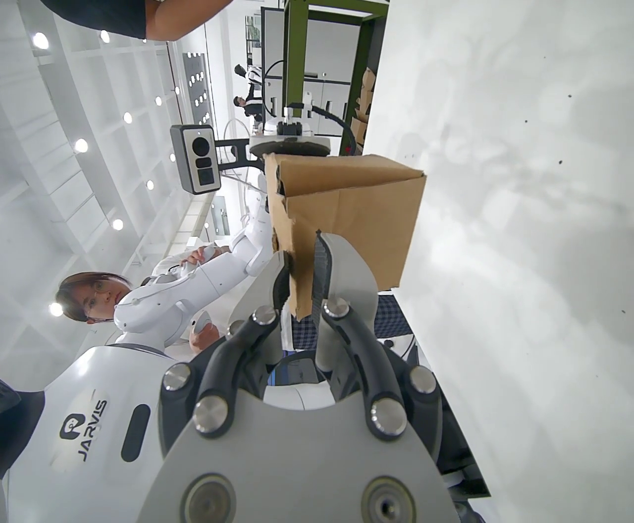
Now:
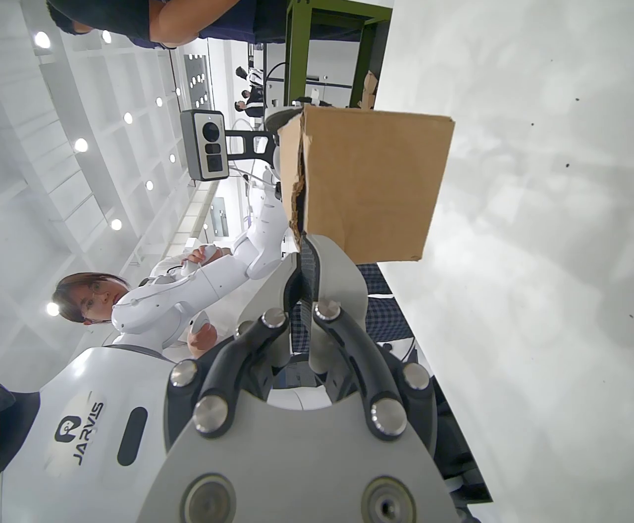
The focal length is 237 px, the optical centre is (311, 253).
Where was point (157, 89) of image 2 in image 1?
[156, 89]
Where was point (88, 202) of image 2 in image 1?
[89, 203]
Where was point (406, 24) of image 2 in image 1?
[402, 21]
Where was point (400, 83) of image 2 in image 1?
[397, 81]
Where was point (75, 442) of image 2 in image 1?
[80, 439]
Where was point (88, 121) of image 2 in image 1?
[88, 121]
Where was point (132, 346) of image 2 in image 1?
[134, 345]
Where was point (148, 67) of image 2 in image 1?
[146, 66]
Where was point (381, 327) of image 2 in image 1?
[382, 323]
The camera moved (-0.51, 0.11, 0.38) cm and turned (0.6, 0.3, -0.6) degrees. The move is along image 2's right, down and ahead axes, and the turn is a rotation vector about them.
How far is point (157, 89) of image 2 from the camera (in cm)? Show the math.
Same point in image 1: (156, 89)
Lens distortion: too large to triangulate
Depth by eye ~ 479.6 cm
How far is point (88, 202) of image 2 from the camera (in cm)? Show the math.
Same point in image 1: (89, 203)
Lens distortion: too large to triangulate
Depth by eye ~ 358.2 cm
